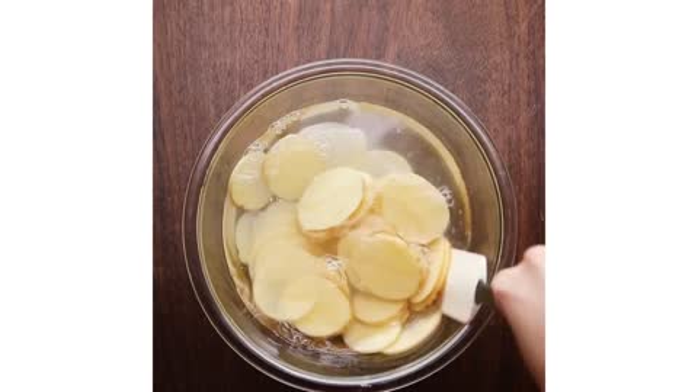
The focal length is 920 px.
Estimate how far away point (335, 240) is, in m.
0.673
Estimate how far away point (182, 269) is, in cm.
68.5
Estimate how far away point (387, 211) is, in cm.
67.1
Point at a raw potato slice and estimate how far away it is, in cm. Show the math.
Position in the image: (383, 266)
Edge pixels: (341, 246), (418, 283)
Size in the image = √((418 - 341)² + (283 - 246)²) = 85 px
True size ≈ 6.2 cm
Distance from the camera = focal length × true size / size in the image = 920 × 6.2 / 85 = 67.1 cm
